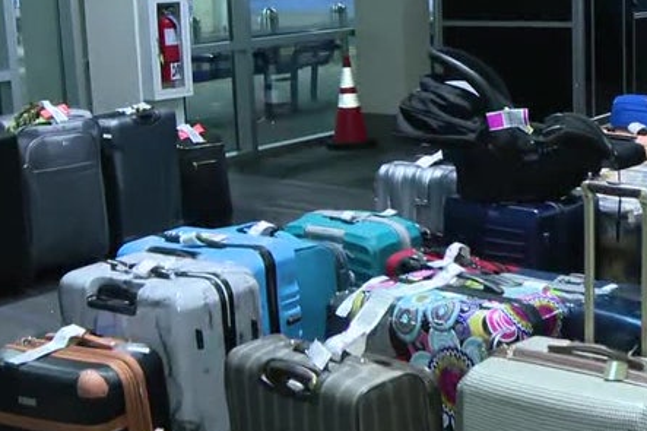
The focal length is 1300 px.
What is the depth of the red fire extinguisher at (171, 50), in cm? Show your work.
Edge pixels: (169, 14), (172, 88)
True size ≈ 40.5 cm
Size in pixels = √((172 - 169)² + (88 - 14)²) = 74 px
Depth = focal length · true size / size in pixels = 1300 · 40.5 / 74 = 711.5 cm
